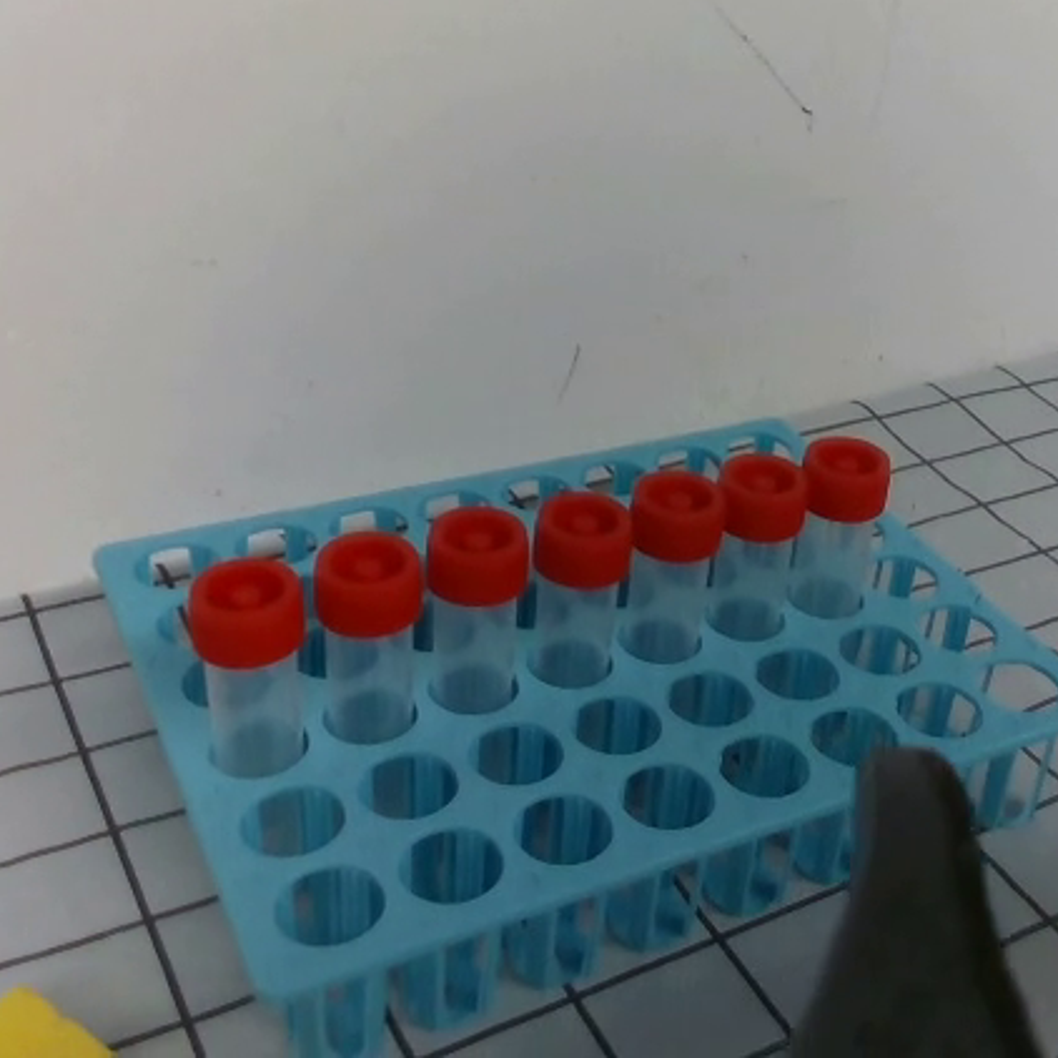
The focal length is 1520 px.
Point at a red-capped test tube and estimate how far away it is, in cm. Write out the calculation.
Location: (585, 532)
Edges: (577, 686), (584, 493)
Size in the image = √((584 - 577)² + (686 - 493)²) = 193 px
True size ≈ 6.0 cm
Distance from the camera = focal length · true size / size in the image = 1520 · 6.0 / 193 = 47.3 cm
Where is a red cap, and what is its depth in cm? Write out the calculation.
Location: (246, 605)
Edges: (189, 614), (304, 614)
Size in the image = 304 - 189 = 115 px
True size ≈ 2.9 cm
Distance from the camera = focal length · true size / size in the image = 1520 · 2.9 / 115 = 38.3 cm
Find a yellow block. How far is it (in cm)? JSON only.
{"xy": [1, 1021], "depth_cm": 37.0}
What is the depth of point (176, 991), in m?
0.43
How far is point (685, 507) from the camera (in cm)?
45.6
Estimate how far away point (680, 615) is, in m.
0.47
